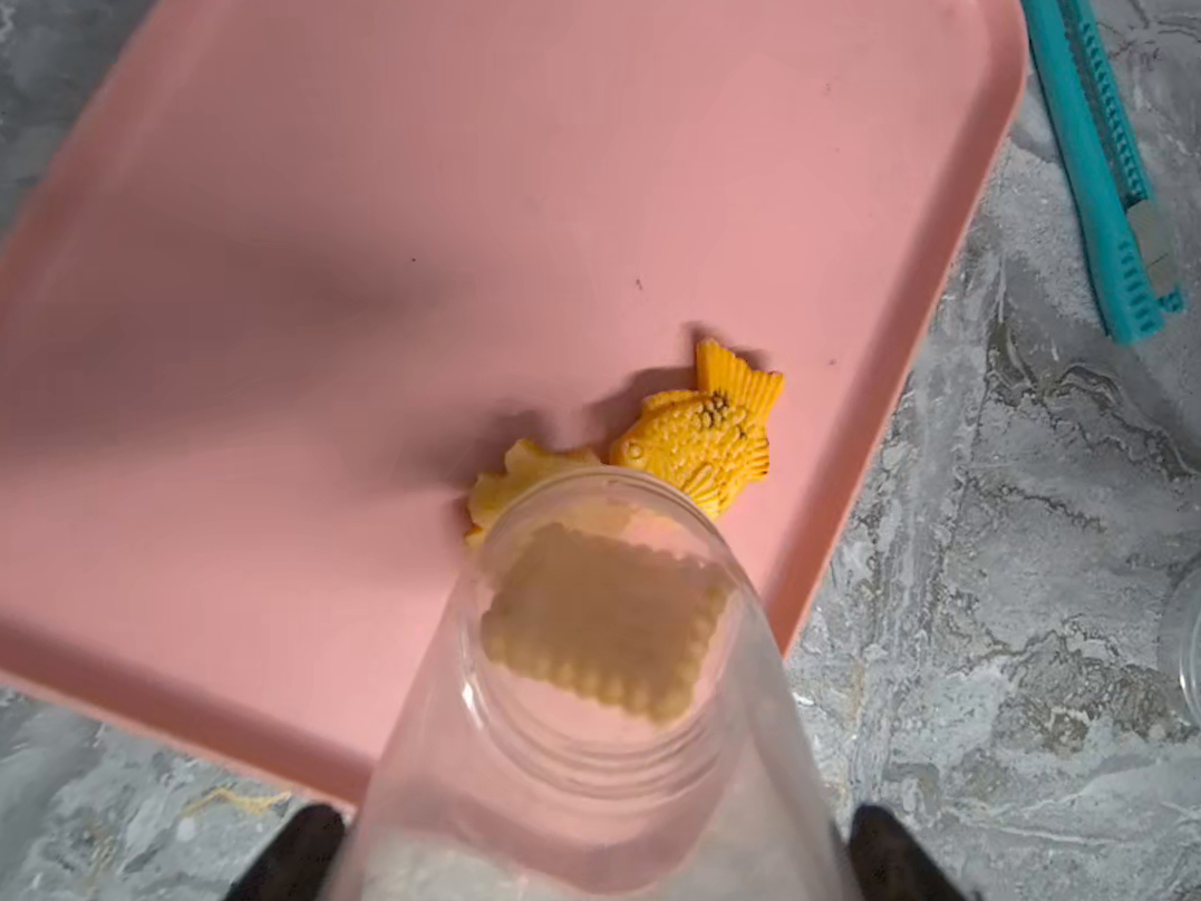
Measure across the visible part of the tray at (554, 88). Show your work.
Real size: about 22.5 cm
Edge pixels: (91, 101), (880, 434)
Apparent size = sqrt((880 - 91)^2 + (434 - 101)^2) = 856 px
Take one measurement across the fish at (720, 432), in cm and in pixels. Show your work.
Real size: about 3.8 cm
Edge pixels: (652, 394), (769, 459)
Apparent size = sqrt((769 - 652)^2 + (459 - 394)^2) = 134 px
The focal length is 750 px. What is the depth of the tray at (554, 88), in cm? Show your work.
Depth = focal length * real size / apparent size = 750 * 22.5 / 856 = 19.7 cm
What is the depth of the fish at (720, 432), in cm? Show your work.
Depth = focal length * real size / apparent size = 750 * 3.8 / 134 = 21.3 cm
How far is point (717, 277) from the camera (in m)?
0.23
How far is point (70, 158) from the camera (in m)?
0.17
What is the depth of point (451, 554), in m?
0.20
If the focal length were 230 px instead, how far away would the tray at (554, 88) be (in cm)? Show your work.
Depth = focal length * real size / apparent size = 230 * 22.5 / 856 = 6.0 cm
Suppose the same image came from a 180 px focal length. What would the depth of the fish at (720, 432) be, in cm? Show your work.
Depth = focal length * real size / apparent size = 180 * 3.8 / 134 = 5.1 cm
